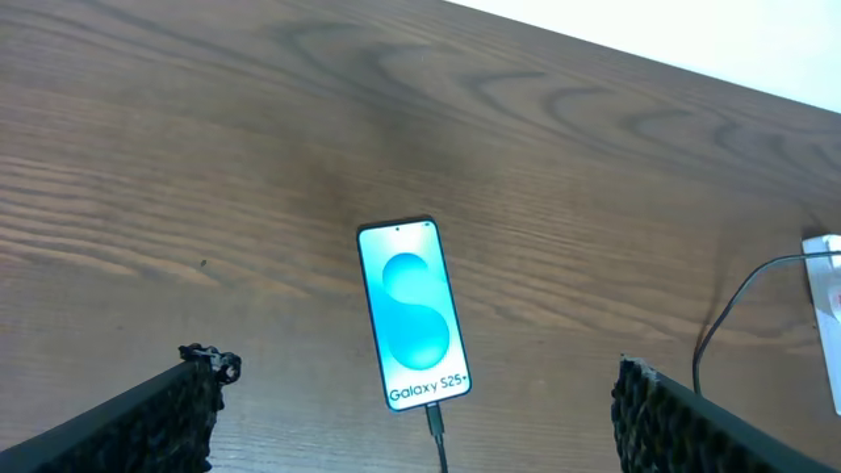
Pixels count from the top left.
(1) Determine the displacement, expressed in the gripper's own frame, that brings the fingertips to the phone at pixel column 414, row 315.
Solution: The gripper should go 0.8 cm to the left, 15.5 cm down and 23.5 cm forward.
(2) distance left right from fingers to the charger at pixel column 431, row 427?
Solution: Maybe 0.7 cm to the right.
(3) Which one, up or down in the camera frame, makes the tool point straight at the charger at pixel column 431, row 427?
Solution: Down from the camera's view.
